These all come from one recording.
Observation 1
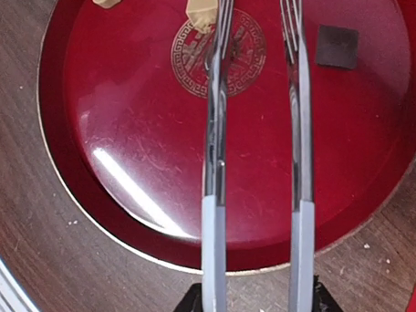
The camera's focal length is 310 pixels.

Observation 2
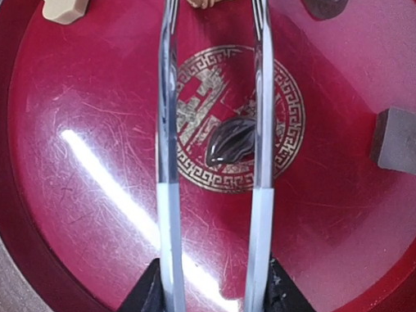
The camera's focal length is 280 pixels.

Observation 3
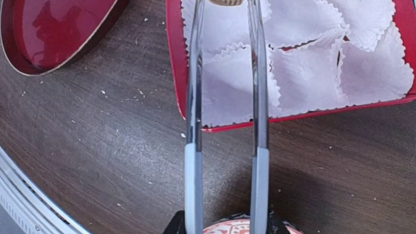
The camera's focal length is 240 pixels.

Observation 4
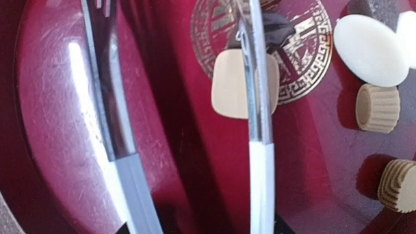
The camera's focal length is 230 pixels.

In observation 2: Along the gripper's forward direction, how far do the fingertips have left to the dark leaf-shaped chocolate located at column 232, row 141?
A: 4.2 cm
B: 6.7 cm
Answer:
A
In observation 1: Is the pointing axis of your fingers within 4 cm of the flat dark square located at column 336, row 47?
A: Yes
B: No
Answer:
B
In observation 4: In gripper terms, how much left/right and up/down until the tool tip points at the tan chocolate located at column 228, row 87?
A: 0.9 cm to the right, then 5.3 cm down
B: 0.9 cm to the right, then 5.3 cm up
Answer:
B
